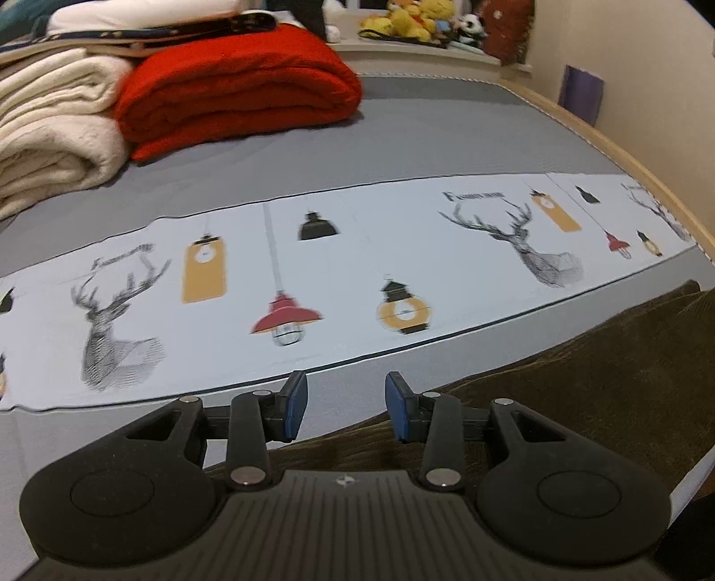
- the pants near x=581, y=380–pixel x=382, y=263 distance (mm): 289
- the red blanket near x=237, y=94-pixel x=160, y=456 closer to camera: pixel x=160, y=456
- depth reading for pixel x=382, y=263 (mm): 440
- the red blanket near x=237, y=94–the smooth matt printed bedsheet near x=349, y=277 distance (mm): 531
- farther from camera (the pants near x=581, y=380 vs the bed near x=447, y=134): bed
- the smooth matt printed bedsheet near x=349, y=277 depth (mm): 422
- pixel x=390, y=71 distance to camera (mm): 1130
